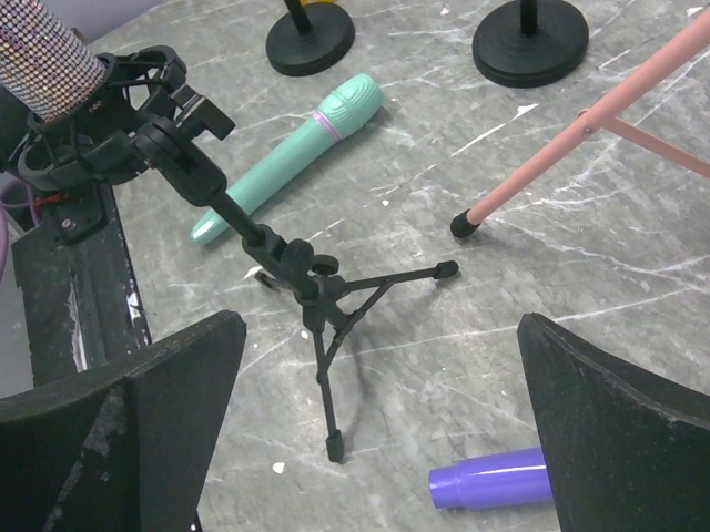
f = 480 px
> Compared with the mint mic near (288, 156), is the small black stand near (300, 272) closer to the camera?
Yes.
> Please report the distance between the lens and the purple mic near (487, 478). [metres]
Approximately 0.304 metres.
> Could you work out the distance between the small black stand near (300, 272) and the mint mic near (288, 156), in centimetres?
Looks like 23.5 centimetres.
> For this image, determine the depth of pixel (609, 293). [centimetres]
Its depth is about 35.5 centimetres.
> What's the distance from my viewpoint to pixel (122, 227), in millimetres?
It's about 545 millimetres away.
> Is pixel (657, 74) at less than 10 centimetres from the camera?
No.
